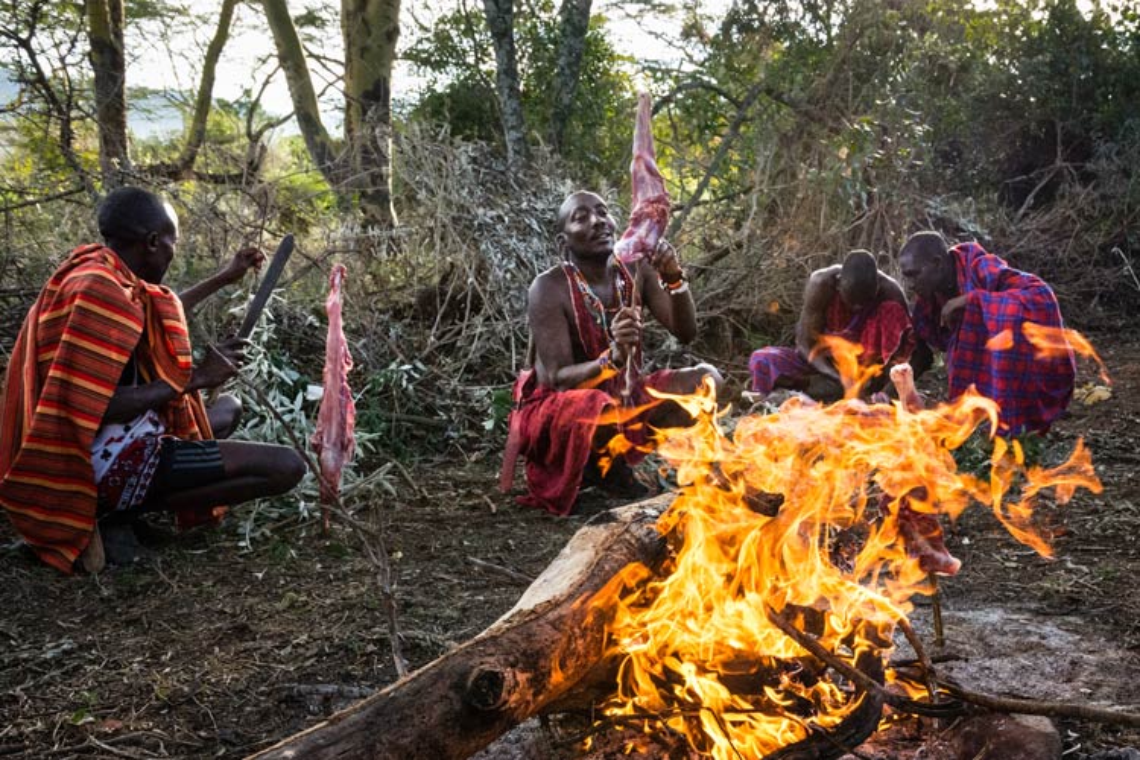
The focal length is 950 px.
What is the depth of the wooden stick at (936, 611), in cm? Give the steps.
Opposite edges: (934, 573), (940, 648)
Actual size ≈ 21.4 cm
Size in the image = sqrt((940 - 934)^2 + (648 - 573)^2) = 75 px
Depth = focal length * actual size / size in the image = 950 * 21.4 / 75 = 271.1 cm
